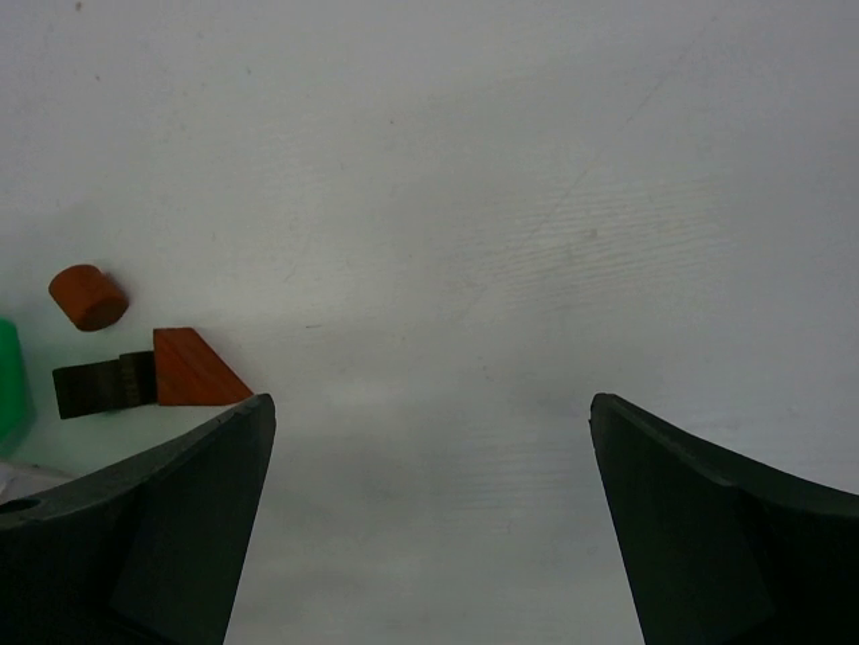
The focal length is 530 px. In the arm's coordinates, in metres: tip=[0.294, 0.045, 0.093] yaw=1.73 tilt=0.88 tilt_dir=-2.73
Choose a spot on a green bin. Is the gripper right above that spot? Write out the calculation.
Green bin: at (11, 383)
Going straight down, the gripper lands at: (503, 361)
Error right in the image ≈ -0.304 m
Error up in the image ≈ -0.021 m
Image right, in the arm's axes = (cos(yaw), sin(yaw)) = (cos(1.73), sin(1.73)) = (-0.159, 0.987)
Image up, in the arm's axes = (-sin(yaw), cos(yaw)) = (-0.987, -0.159)
Move = error right × image right + error up × image up = -0.304 × (-0.159, 0.987) + (-0.021) × (-0.987, -0.159) = (0.069, -0.297) m
Goal = tip + move = (0.294, 0.045) + (0.069, -0.297) = (0.363, -0.252) m
Length of the move = √(0.069² + (-0.297)²) = 0.305 m
Lined up (within 0.02 m)? 0.305 ≥ 0.02, so no
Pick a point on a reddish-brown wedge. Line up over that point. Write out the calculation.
Reddish-brown wedge: at (195, 370)
Going straight down, the gripper lands at: (503, 361)
Error right in the image ≈ -0.157 m
Error up in the image ≈ -0.007 m
Image right, in the arm's axes = (cos(yaw), sin(yaw)) = (cos(1.73), sin(1.73)) = (-0.159, 0.987)
Image up, in the arm's axes = (-sin(yaw), cos(yaw)) = (-0.987, -0.159)
Move = error right × image right + error up × image up = -0.157 × (-0.159, 0.987) + (-0.007) × (-0.987, -0.159) = (0.032, -0.154) m
Goal = tip + move = (0.294, 0.045) + (0.032, -0.154) = (0.326, -0.109) m
Length of the move = √(0.032² + (-0.154)²) = 0.157 m
Already lined up (within 0.02 m)? 0.157 ≥ 0.02, so no
